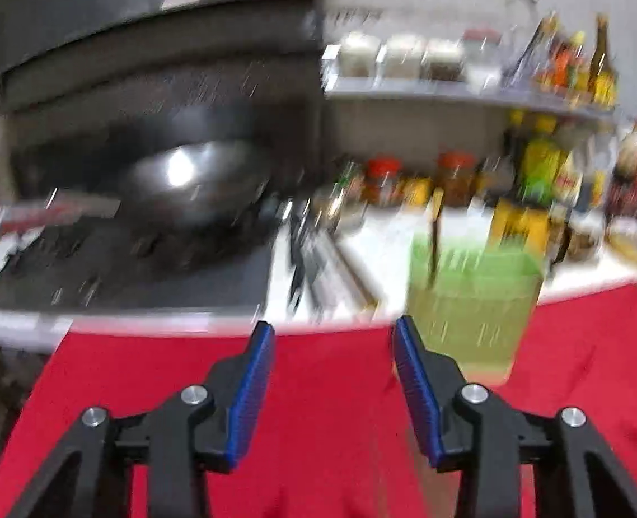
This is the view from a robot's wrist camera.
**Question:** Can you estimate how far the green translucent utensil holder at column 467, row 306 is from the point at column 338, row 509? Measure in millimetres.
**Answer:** I'd say 218 millimetres.

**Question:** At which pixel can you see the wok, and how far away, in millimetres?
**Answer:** column 199, row 182, 698 millimetres

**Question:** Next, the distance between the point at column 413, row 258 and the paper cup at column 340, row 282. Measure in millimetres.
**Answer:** I can't find the paper cup in this picture.

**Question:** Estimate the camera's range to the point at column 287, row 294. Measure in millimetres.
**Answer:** Roughly 511 millimetres.

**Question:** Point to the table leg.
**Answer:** This image doesn't seem to have a table leg in it.

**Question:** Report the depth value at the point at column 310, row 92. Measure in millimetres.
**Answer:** 691 millimetres from the camera.

